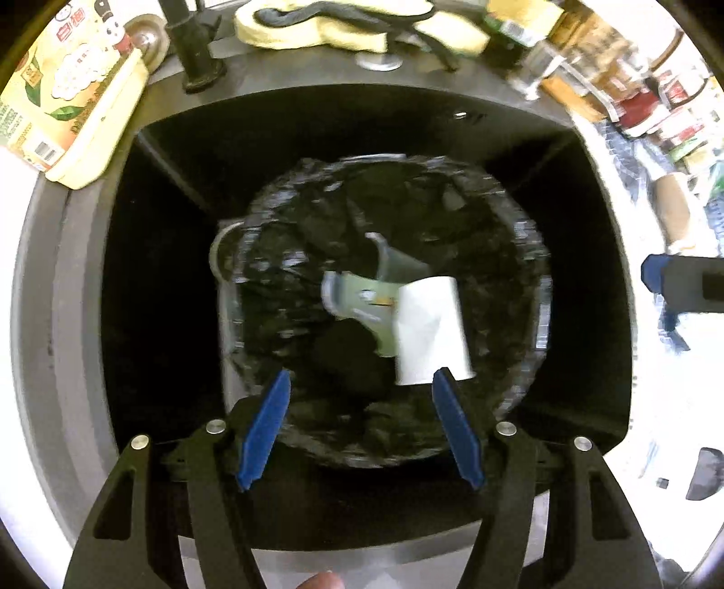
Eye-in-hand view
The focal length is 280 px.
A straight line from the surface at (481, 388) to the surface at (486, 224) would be 14 centimeters long.
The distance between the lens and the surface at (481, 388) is 21 centimeters.
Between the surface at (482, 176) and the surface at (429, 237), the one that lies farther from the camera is the surface at (429, 237).
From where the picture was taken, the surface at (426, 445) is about 19 centimeters away.
